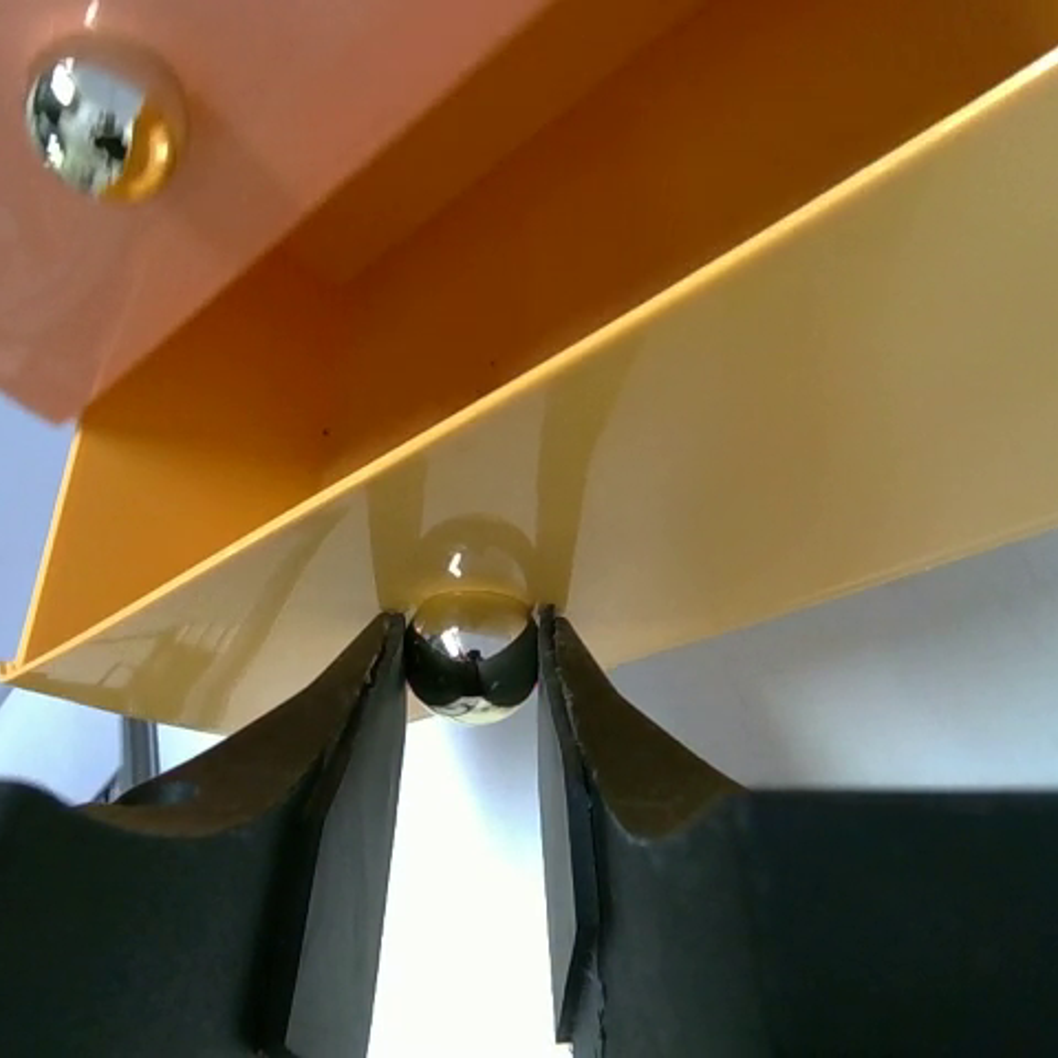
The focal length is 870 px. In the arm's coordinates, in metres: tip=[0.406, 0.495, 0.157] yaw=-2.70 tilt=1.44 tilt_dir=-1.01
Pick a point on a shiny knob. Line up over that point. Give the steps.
Shiny knob: pixel (470, 651)
Going straight down, the gripper lands at: (475, 638)
Error right in the image ≈ 0.013 m
Error up in the image ≈ -0.010 m
Image right, in the arm's axes = (cos(yaw), sin(yaw)) = (cos(-2.70), sin(-2.70)) = (-0.904, -0.427)
Image up, in the arm's axes = (-sin(yaw), cos(yaw)) = (0.427, -0.904)
Move = error right × image right + error up × image up = 0.013 × (-0.904, -0.427) + (-0.010) × (0.427, -0.904) = (-0.016, 0.003) m
New position = tip + move = (0.406, 0.495) + (-0.016, 0.003) = (0.390, 0.498) m
Length of the move = √((-0.016)² + 0.003²) = 0.016 m
Lined up before moving (within 0.02 m)? 0.016 < 0.02, so yes
